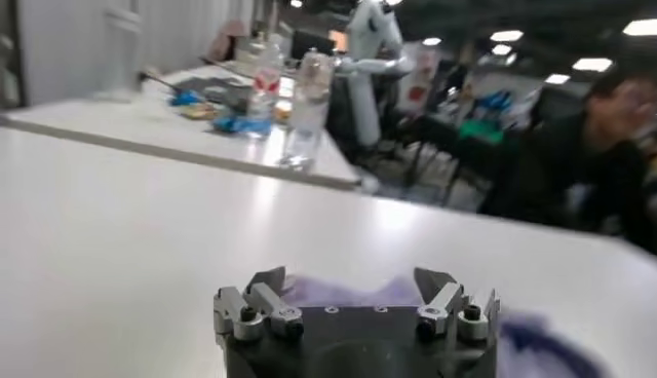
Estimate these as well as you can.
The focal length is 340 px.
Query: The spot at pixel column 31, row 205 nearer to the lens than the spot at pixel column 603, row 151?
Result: Yes
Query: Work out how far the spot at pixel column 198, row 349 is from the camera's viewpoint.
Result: The depth is 23.1 cm.
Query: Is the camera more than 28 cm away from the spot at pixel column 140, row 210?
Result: Yes
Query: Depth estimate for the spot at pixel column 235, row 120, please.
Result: About 79.1 cm from the camera.
